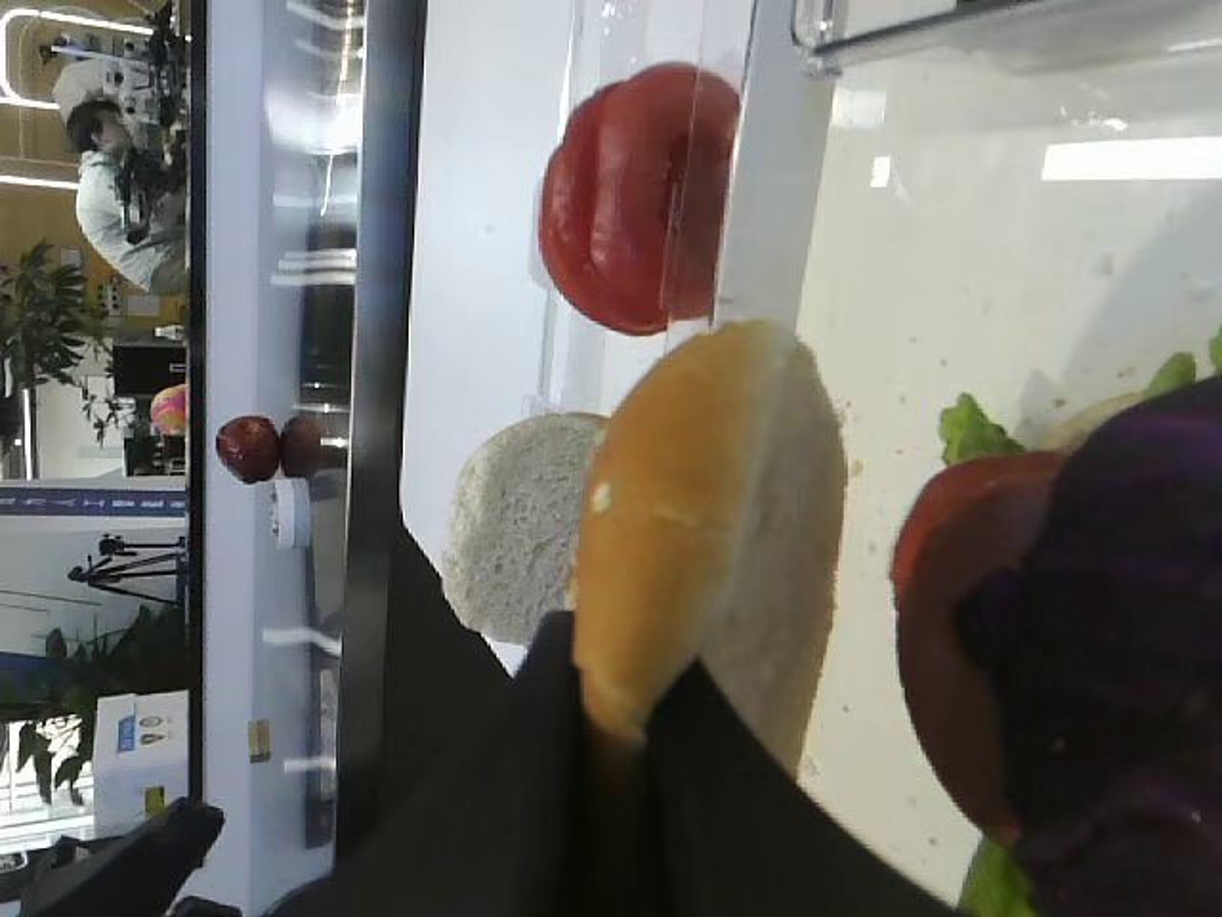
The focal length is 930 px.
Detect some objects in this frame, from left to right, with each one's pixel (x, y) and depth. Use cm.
1. green potted plant: [48, 323], 470.5 cm
2. green potted plant: [105, 411], 480.7 cm
3. dark red apple: [249, 447], 115.6 cm
4. dark red apple: [302, 436], 109.9 cm
5. clear plastic container: [493, 344], 53.5 cm
6. red tomato: [634, 195], 28.6 cm
7. green lettuce: [967, 432], 19.2 cm
8. red tomato: [978, 518], 15.8 cm
9. clear plastic container: [1020, 209], 20.4 cm
10. green lettuce: [1179, 371], 15.0 cm

